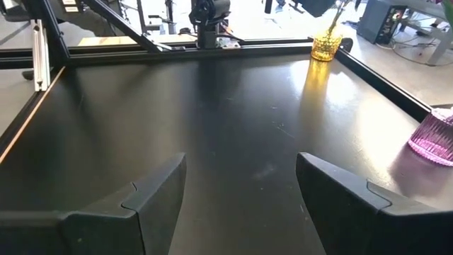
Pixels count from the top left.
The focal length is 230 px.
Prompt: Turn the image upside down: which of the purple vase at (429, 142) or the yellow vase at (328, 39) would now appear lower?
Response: the yellow vase

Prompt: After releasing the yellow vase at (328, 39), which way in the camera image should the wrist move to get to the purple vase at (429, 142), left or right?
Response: right

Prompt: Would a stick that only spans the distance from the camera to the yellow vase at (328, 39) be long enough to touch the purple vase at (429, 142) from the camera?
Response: yes

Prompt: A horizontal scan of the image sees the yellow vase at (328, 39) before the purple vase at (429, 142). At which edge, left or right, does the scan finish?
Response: right

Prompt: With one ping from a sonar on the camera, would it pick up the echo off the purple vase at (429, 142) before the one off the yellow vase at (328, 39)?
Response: yes

